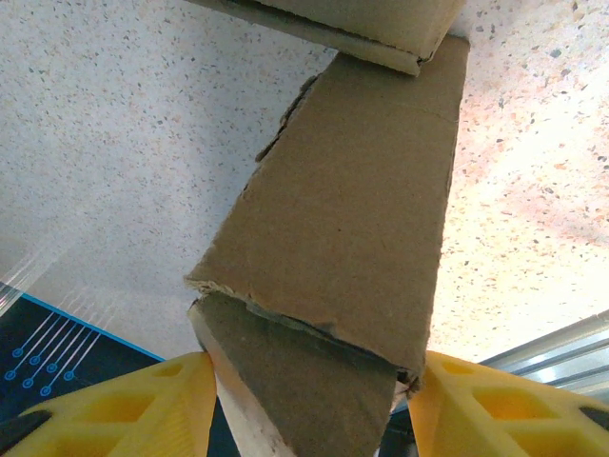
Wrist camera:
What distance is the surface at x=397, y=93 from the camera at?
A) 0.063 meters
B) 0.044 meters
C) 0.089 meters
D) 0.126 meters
D)
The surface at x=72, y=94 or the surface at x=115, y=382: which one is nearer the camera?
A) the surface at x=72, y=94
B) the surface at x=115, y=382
B)
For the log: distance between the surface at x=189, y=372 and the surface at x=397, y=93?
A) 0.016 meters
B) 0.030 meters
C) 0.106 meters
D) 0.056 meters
C)
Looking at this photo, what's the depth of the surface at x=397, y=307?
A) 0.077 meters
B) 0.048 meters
A)
